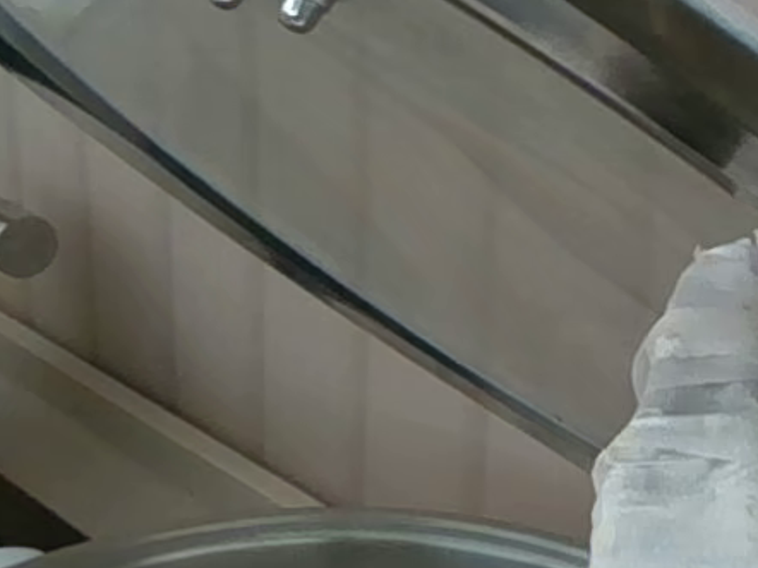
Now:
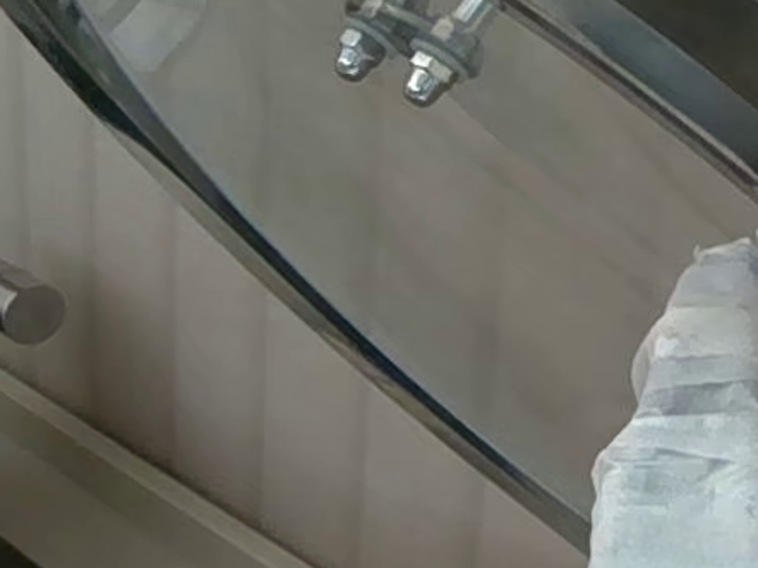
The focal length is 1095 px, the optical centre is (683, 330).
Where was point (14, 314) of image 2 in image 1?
[5, 245]
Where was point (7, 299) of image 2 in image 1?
out of view
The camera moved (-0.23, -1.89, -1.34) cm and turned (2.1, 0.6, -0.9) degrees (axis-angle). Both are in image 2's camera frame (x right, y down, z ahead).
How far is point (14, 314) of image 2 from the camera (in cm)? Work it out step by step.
Match in image 1: (5, 245)
Lens distortion: too large to triangulate
Estimated depth ≈ 56.3 cm
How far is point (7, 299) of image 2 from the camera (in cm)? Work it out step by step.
Match in image 1: out of view, so can't triangulate
Estimated depth ≈ 56.0 cm
